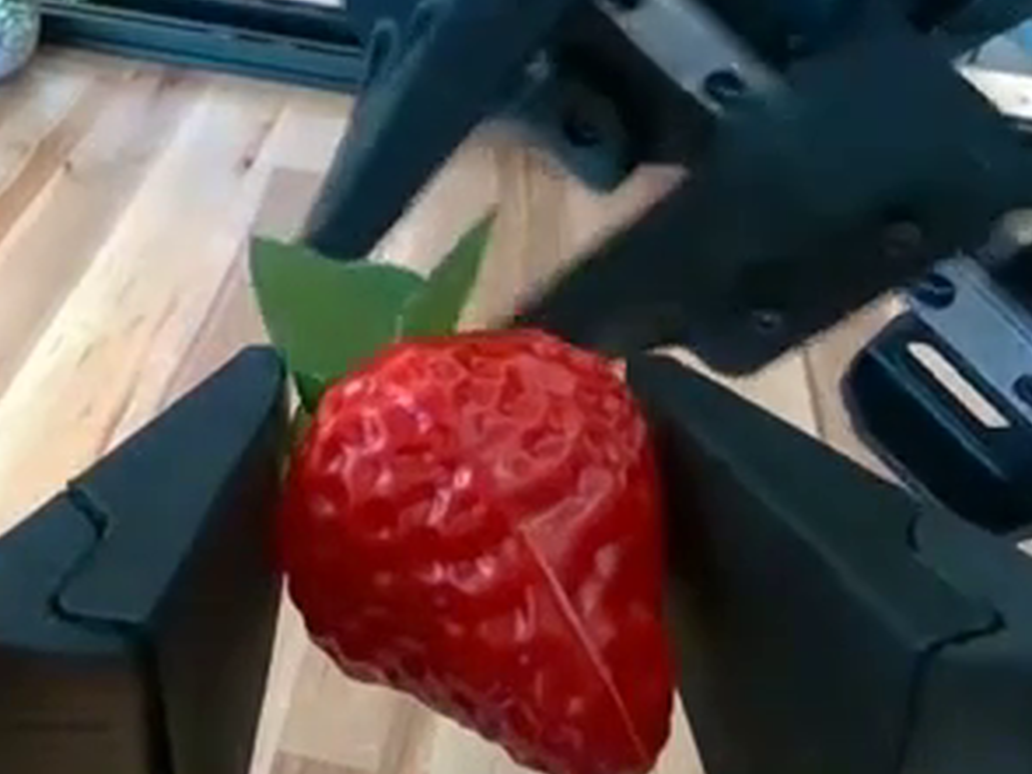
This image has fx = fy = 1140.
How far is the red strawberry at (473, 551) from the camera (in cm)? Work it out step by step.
Real size ≈ 3.0 cm
Opposite edges: (456, 335), (488, 736)
Size in the image = √((488 − 456)² + (736 − 335)²) = 402 px
Distance from the camera = focal length × real size ÷ size in the image = 1140 × 3.0 ÷ 402 = 8.5 cm
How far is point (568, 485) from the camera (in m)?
0.083
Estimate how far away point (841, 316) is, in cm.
15.7
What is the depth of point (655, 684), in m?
0.082
